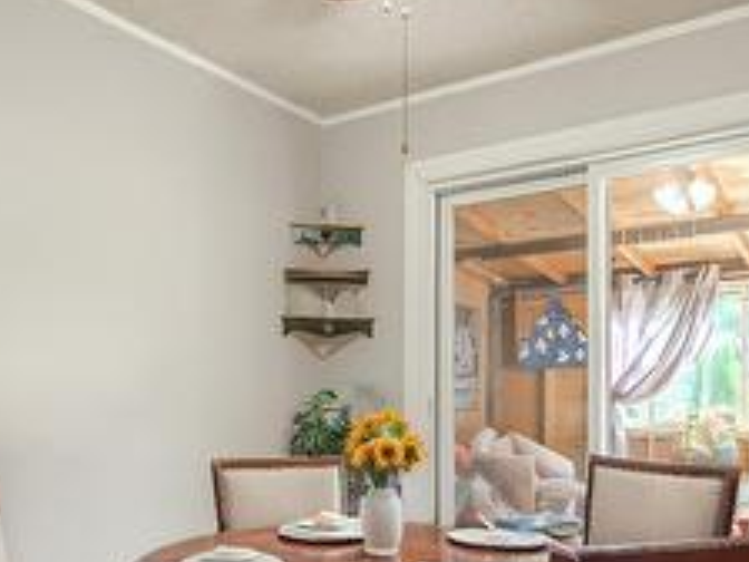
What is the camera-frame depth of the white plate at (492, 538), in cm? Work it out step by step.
Opposite edges: (444, 535), (551, 544)
Physical span across the line of sight: about 27.7 cm
Span in the image = sqrt((551 - 444)^2 + (544 - 535)^2) = 107 px
Focal length: about 820 px
Distance from the camera = focal length * physical span / span in the image = 820 * 27.7 / 107 = 212.3 cm
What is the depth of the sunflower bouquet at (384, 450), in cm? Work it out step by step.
Opposite edges: (384, 408), (384, 488)
Physical span across the line of sight: about 18.8 cm
Span in the image = 488 - 408 = 80 px
Distance from the camera = focal length * physical span / span in the image = 820 * 18.8 / 80 = 192.7 cm
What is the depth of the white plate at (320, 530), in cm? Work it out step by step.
Opposite edges: (277, 533), (362, 530)
Physical span across the line of sight: about 22.5 cm
Span in the image = sqrt((362 - 277)^2 + (533 - 530)^2) = 85 px
Distance from the camera = focal length * physical span / span in the image = 820 * 22.5 / 85 = 217.1 cm
